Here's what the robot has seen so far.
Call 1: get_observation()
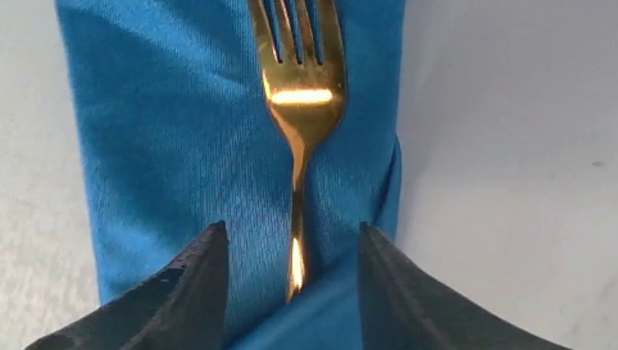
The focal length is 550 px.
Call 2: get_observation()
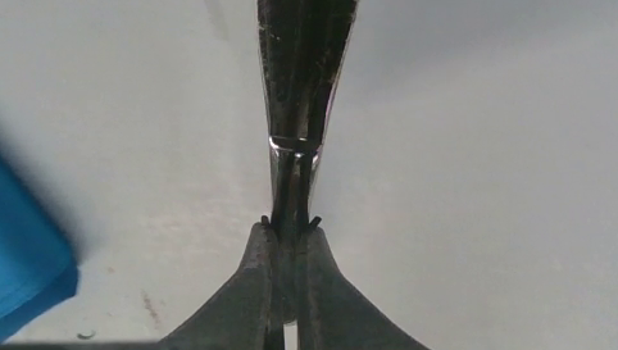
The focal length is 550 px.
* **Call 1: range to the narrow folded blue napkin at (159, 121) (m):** 0.155
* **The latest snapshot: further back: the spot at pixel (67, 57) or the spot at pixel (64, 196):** spot at pixel (64, 196)
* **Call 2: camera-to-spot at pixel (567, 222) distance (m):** 0.172
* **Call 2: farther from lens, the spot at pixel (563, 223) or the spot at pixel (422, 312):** spot at pixel (422, 312)
